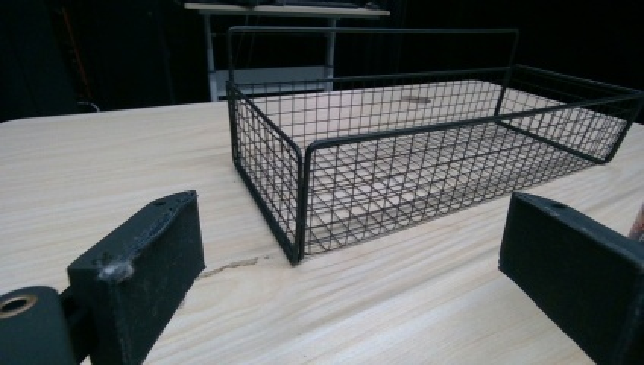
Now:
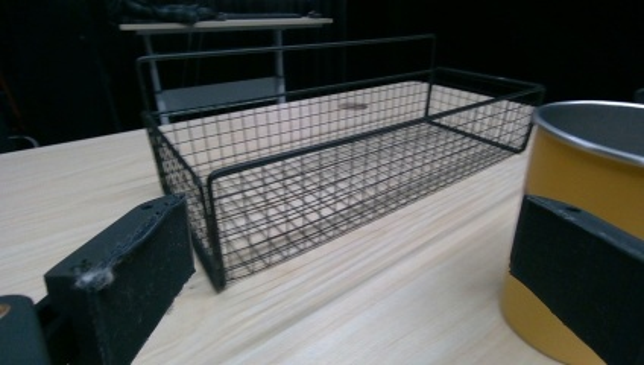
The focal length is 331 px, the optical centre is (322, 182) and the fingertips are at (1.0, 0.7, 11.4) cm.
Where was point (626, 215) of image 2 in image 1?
out of view
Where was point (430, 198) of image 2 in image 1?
[504, 199]
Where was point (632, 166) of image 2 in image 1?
out of view
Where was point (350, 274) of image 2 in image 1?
[426, 265]
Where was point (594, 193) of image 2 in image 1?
out of view
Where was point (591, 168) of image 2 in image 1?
out of view
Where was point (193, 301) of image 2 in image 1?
[269, 271]
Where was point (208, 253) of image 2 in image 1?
[290, 225]
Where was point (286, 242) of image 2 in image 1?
[360, 225]
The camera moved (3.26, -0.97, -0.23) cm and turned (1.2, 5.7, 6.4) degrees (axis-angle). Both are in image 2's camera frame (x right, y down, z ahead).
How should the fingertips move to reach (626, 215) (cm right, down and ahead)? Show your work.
Same point in image 1: out of view, so can't triangulate
Estimated depth ≈ 11.6 cm
Right of the camera ≈ 10.8 cm
Down from the camera ≈ 1.1 cm
Offset = (right, down, depth) - fingertips = (10.8, 1.1, 11.6) - (1.0, 0.7, 11.4) = (9.8, 0.4, 0.2) cm
Between the fingers? no
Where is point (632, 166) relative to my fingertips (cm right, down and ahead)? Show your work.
Same point in image 1: out of view, so can't triangulate
Estimated depth ≈ 10.9 cm
Right of the camera = (x - centre x) × depth / focal length = (632 - 322) × 10.9 / 331 = 10.2 cm
Down from the camera = (y - centre y) × depth / focal length = (166 - 182) × 10.9 / 331 = -0.5 cm
Offset = (right, down, depth) - fingertips = (10.2, -0.5, 10.9) - (1.0, 0.7, 11.4) = (9.2, -1.2, -0.5) cm
Between the fingers? no
